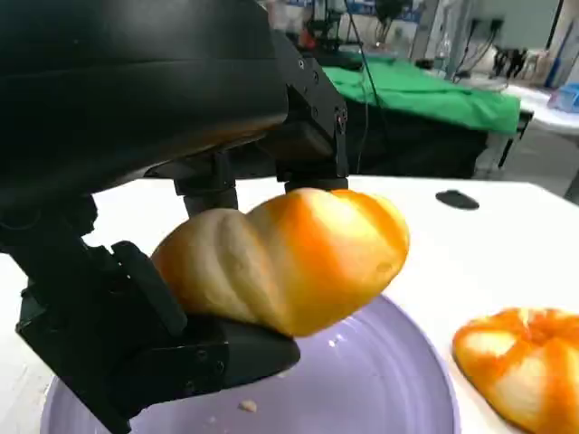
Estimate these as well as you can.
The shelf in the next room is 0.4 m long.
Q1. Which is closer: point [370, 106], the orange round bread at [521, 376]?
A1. the orange round bread at [521, 376]

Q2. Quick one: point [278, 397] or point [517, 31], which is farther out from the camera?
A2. point [517, 31]

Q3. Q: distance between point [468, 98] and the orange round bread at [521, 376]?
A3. about 70.4 centimeters

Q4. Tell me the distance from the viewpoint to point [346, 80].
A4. about 78.7 centimeters

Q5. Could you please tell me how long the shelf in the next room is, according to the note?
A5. 0.4 m

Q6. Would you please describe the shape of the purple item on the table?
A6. It is round, with a curved rim.

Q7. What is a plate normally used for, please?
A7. A plate is normally used for holding or serving food.

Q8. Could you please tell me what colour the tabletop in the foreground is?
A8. White

